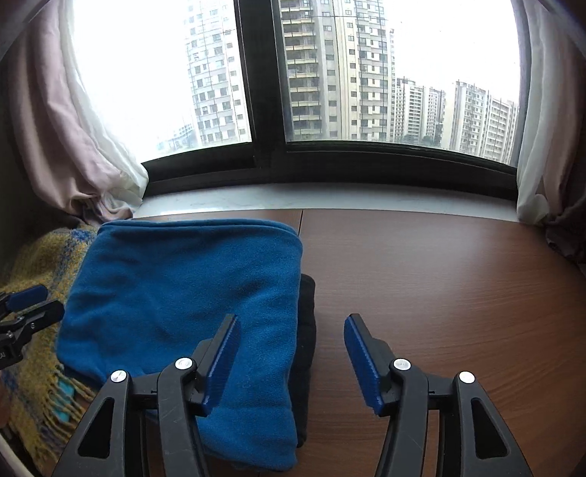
Looking at pixel column 105, row 233 and the desk at pixel column 460, row 290, what sits nearer the lens is pixel column 105, row 233.
As for pixel column 245, row 107 and pixel column 206, row 188, the farther away is pixel column 206, row 188.
Straight-line distance, pixel column 105, row 233 to the desk at pixel column 460, row 290: 0.44 metres.
